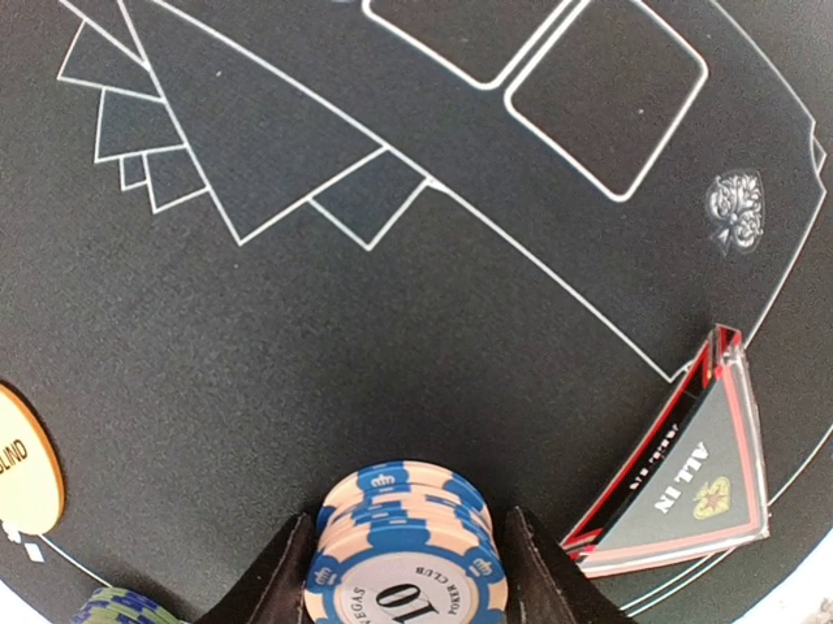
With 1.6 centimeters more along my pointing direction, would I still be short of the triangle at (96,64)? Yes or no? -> yes
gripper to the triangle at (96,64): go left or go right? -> left
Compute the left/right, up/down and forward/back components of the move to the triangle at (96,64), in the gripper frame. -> 7.4 centimeters to the left, 10.6 centimeters up and 3.4 centimeters forward
